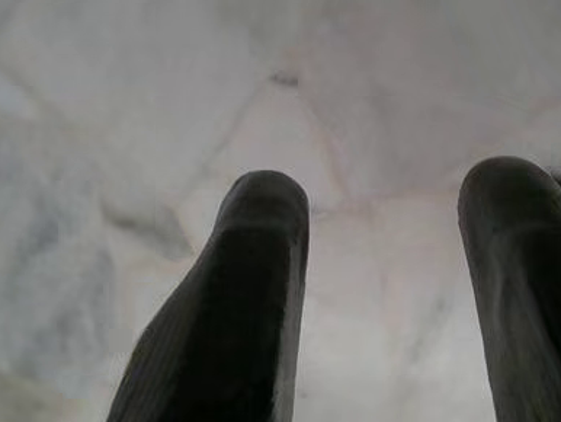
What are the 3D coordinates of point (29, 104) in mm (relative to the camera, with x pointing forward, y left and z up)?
(790, 325, 140)

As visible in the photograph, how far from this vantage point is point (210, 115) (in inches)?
27.49

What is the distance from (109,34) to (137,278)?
0.996 ft

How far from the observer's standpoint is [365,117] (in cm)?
64.3

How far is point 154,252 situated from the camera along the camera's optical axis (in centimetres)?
74.5

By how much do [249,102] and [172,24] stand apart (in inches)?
5.29

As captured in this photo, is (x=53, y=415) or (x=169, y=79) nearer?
(x=169, y=79)

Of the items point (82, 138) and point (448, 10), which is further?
point (82, 138)

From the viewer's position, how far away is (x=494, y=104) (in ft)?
1.967

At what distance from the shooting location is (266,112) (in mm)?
676

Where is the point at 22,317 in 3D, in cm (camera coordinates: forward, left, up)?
(82.9, 34.0, -14.0)

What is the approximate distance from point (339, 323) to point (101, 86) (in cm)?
41.1

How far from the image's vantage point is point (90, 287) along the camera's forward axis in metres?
0.780

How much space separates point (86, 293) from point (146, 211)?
0.138m

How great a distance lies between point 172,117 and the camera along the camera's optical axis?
0.714m

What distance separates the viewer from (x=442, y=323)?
0.652 meters

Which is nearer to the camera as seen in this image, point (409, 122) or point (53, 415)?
point (409, 122)

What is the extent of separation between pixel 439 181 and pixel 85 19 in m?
0.483

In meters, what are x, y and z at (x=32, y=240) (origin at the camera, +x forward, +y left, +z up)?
(0.803, 0.320, -0.037)

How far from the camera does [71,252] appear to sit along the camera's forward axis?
783 millimetres

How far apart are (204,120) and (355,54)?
0.195 m
